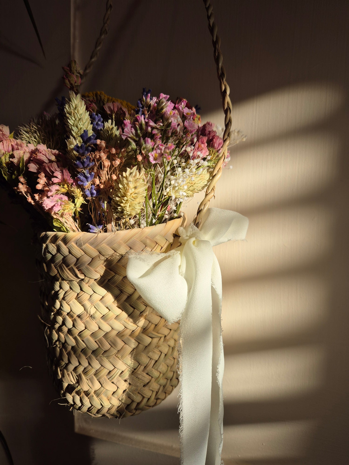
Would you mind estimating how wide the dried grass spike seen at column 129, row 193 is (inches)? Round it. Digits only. 1
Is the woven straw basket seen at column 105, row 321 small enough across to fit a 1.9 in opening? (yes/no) no
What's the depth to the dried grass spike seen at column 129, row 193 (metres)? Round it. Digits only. 0.27
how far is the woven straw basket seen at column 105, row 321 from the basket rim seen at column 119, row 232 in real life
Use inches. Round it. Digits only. 3
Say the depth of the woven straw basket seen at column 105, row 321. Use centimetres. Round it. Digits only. 30
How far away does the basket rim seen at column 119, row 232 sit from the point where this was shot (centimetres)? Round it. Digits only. 30
